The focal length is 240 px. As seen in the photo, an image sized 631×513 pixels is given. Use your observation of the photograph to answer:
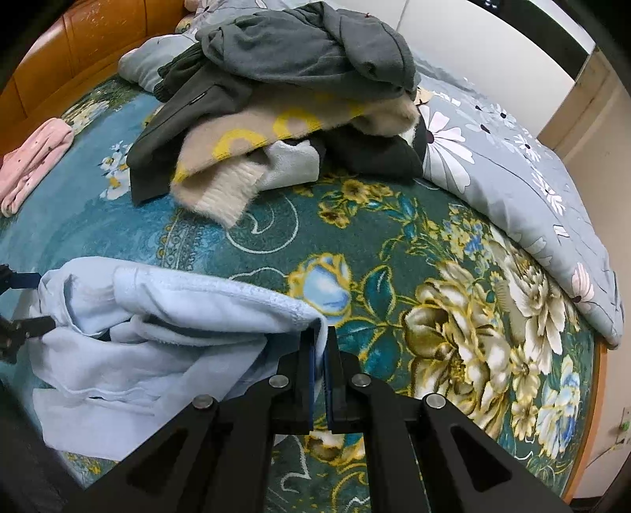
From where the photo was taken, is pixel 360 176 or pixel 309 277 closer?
pixel 309 277

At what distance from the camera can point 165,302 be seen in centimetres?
10.8

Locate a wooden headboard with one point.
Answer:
(59, 51)

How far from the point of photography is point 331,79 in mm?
184

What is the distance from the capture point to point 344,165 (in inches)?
12.47

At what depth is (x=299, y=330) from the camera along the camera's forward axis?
113 millimetres

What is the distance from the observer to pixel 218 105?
0.210 meters

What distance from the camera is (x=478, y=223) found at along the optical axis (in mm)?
322

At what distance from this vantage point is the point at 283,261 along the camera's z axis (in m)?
0.251

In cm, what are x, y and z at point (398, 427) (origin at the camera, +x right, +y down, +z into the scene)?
(2.4, 4.4, 5.5)

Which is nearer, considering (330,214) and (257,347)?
(257,347)

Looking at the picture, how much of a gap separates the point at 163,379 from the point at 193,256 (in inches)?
5.53

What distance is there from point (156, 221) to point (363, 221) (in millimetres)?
260

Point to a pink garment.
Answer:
[32, 166]

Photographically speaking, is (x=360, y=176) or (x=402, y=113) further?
(x=360, y=176)

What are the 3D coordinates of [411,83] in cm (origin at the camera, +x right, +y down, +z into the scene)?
(8.7, -16.9, 15.5)

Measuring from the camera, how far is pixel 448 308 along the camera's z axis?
0.251 metres

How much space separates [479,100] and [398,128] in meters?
0.825

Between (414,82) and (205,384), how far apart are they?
0.956ft

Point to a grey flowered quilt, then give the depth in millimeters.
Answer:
(513,178), 319 millimeters
